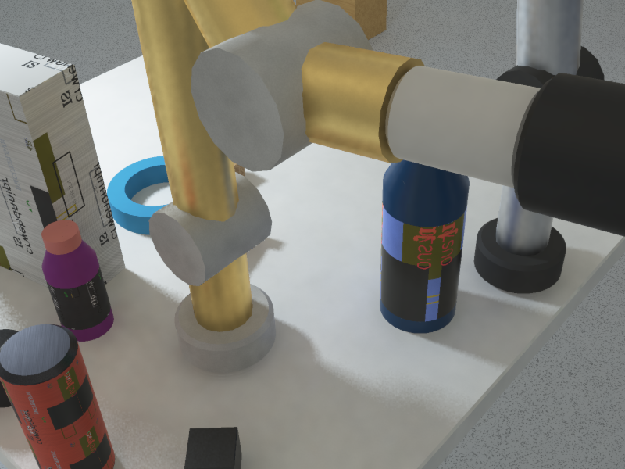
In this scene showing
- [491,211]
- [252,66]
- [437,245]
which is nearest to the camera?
[252,66]

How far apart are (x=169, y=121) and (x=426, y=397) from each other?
303 mm

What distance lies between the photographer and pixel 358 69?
357 mm

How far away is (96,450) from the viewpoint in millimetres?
561

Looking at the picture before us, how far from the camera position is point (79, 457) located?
0.550 metres

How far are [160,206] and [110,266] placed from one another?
9.1 cm

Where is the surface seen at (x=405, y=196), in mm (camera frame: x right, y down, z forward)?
(73, -29, 607)

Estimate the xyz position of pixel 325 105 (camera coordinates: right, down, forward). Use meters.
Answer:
(0.006, -0.060, 0.363)

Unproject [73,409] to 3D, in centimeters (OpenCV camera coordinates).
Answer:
(-16.0, 11.7, 52.3)

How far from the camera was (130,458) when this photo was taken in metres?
0.602

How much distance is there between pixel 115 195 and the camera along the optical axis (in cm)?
83.0

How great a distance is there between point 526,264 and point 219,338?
283 mm

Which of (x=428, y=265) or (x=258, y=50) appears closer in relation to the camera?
(x=258, y=50)

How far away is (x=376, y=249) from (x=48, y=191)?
0.318 metres

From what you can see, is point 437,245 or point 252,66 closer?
point 252,66

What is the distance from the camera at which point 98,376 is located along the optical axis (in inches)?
26.27

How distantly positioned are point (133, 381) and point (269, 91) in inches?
15.05

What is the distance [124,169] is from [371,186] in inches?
10.82

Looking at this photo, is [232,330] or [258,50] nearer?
[258,50]

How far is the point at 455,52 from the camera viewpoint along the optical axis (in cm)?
246.6

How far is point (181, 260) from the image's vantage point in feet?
1.965

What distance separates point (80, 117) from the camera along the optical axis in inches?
25.94

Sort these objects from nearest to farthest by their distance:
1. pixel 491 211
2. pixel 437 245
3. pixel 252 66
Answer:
pixel 252 66 → pixel 437 245 → pixel 491 211
